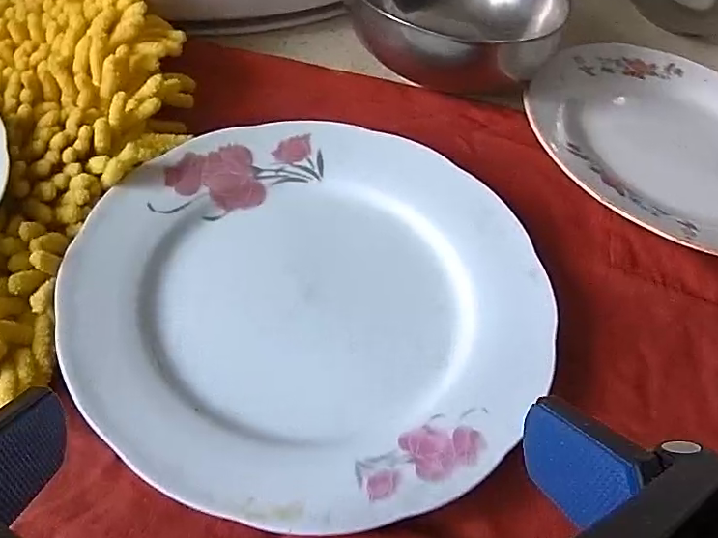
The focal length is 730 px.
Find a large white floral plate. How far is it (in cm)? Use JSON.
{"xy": [304, 325], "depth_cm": 24.8}
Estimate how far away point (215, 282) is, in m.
0.258
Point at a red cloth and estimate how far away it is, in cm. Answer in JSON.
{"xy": [675, 342], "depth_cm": 25.5}
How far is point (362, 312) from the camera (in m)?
0.252
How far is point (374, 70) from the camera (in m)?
0.362
